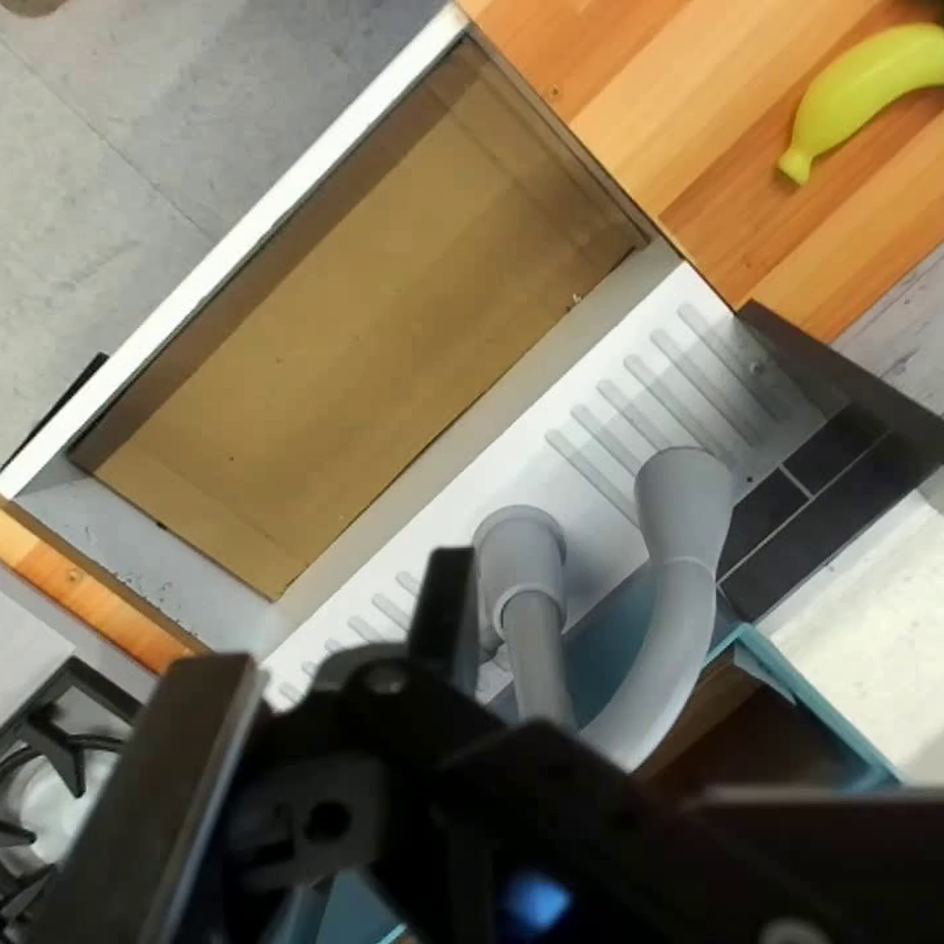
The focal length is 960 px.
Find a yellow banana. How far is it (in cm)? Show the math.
Pixel: (862, 91)
Edges: (834, 59), (874, 118)
Size in pixels = sqrt((874 - 834)**2 + (118 - 59)**2) = 71 px
Real size ~ 3.1 cm
Depth = focal length * real size / size in pixels = 960 * 3.1 / 71 = 41.9 cm
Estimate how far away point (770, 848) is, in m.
0.09
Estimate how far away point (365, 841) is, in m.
0.11
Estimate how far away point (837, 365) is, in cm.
37.5
